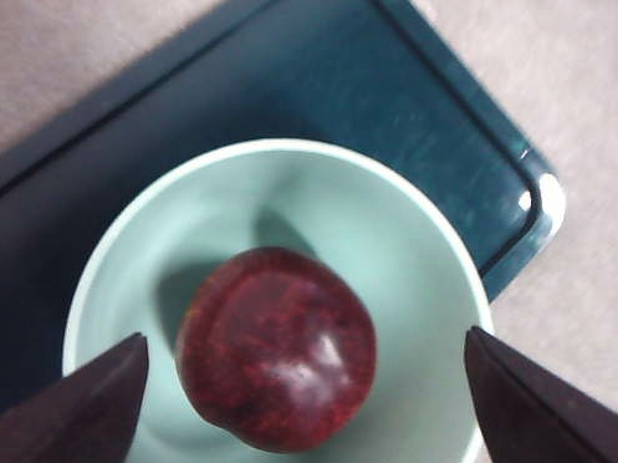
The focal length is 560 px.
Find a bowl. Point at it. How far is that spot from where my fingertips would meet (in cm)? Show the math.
Where the fingertips would meet: at (313, 345), depth ≈ 12.3 cm
Bowl: at (317, 199), depth ≈ 19.8 cm
Ahead = object depth - fingertip depth = 19.8 - 12.3 = 7.5 cm
Right of the fingertips ≈ 0.2 cm
Down from the fingertips ≈ -3.3 cm
Distance = sqrt(ahead^2 + right^2 + down^2) = sqrt(7.5^2 + 0.2^2 + (-3.3)^2) = 8.2 cm
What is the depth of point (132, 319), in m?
0.19
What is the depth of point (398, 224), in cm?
18.7
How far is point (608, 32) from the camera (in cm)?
28.0
